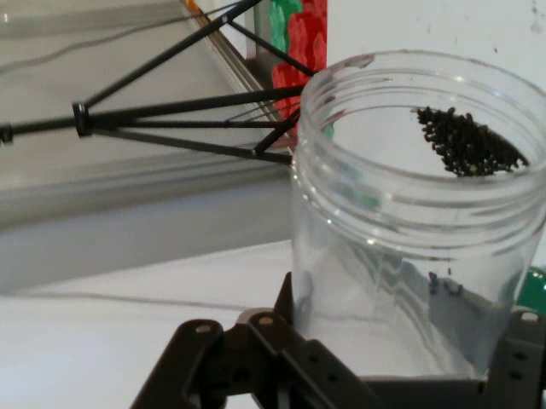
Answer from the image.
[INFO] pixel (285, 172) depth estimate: 1.213 m
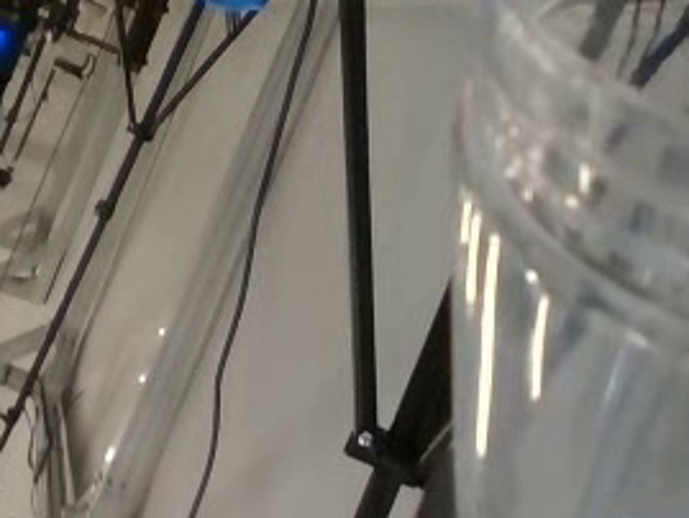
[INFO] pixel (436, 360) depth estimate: 0.977 m
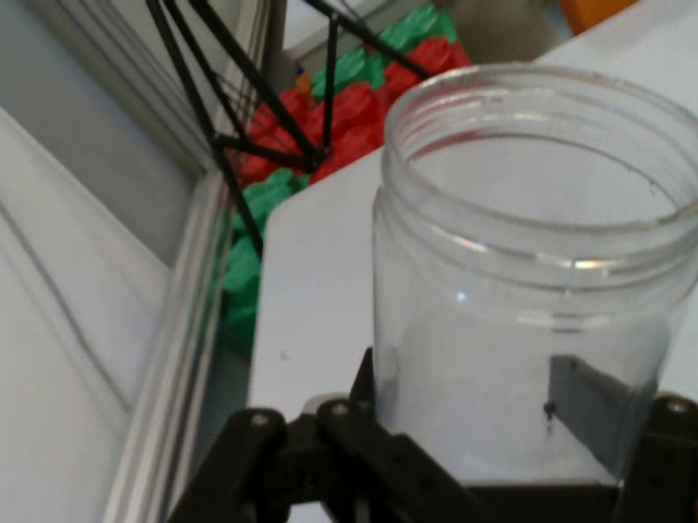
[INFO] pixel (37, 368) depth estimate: 0.712 m
